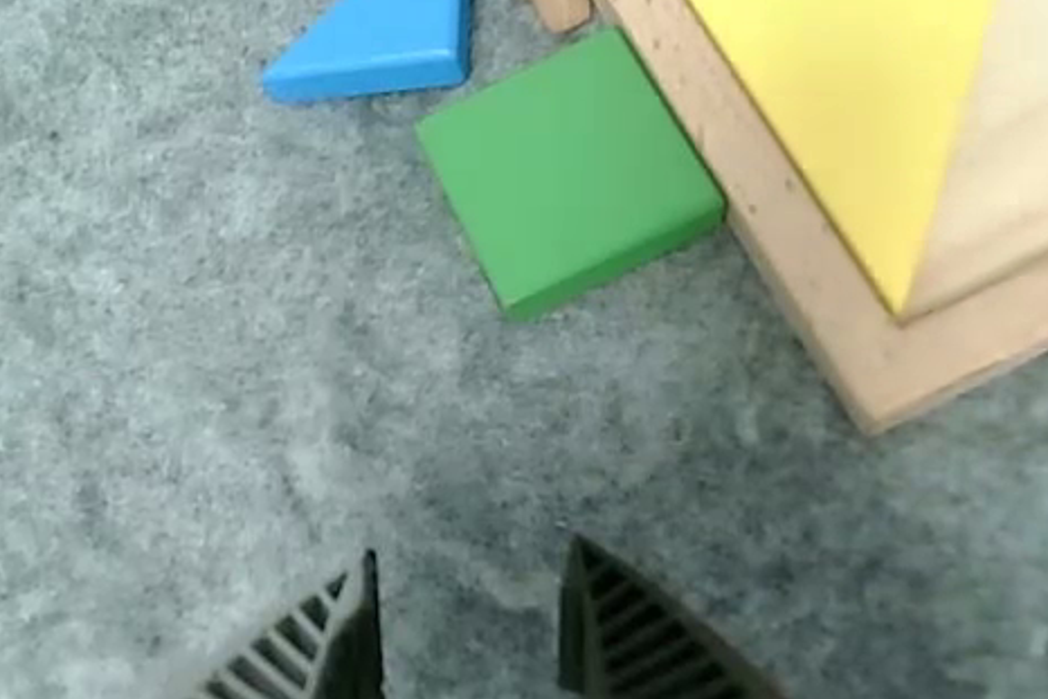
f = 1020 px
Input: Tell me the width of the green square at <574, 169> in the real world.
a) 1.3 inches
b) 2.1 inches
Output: a
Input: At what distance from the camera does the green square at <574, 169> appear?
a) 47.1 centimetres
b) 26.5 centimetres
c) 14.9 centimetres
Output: c
